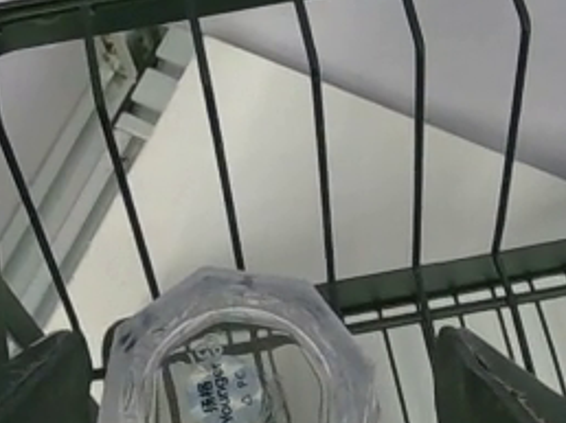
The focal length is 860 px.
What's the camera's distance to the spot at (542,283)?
about 398 millimeters

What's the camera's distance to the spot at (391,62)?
about 426 millimeters

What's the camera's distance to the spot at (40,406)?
about 117 millimeters

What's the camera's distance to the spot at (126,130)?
about 465 millimeters

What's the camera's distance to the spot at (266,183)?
about 437 millimeters

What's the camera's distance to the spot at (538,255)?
about 374 millimeters

